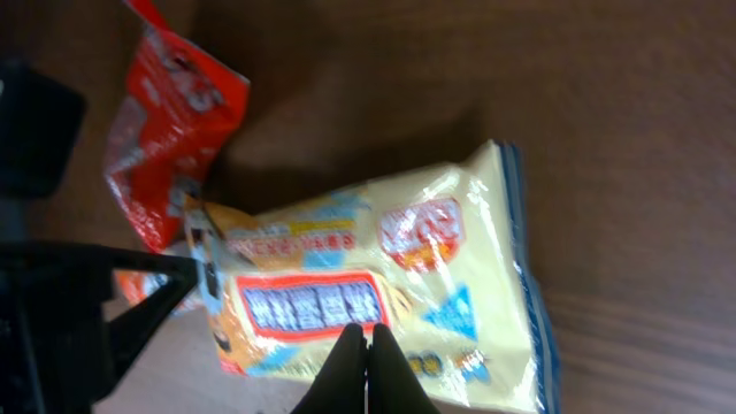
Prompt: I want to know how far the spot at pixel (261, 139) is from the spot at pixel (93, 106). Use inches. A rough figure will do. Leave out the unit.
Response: 8

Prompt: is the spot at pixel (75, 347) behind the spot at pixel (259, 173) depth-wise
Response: nope

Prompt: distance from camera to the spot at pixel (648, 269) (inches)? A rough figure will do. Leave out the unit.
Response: 6

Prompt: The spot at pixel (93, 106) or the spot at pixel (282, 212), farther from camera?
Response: spot at pixel (93, 106)

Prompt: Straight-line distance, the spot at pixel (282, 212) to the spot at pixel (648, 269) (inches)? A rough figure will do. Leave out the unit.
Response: 7

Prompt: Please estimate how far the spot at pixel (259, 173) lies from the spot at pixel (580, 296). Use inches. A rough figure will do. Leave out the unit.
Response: 8

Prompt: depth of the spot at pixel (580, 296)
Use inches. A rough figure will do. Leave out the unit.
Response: 7

